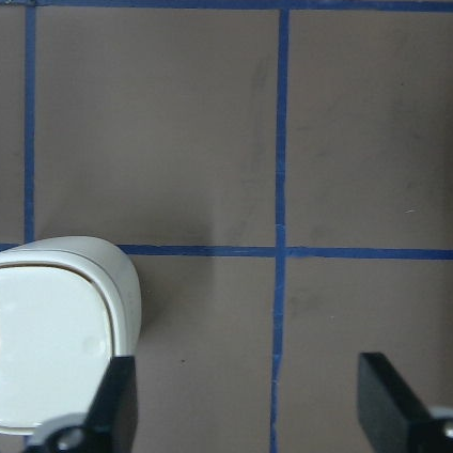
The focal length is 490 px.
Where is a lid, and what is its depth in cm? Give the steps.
Pixel: (27, 348)
Edge pixels: (20, 266), (33, 426)
Apparent size = sqrt((33 - 20)^2 + (426 - 266)^2) = 161 px
Real size ≈ 11.9 cm
Distance = focal length * real size / apparent size = 490 * 11.9 / 161 = 36.2 cm
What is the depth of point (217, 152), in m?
0.47
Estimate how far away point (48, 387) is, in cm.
35.2
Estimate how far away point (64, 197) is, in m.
0.48
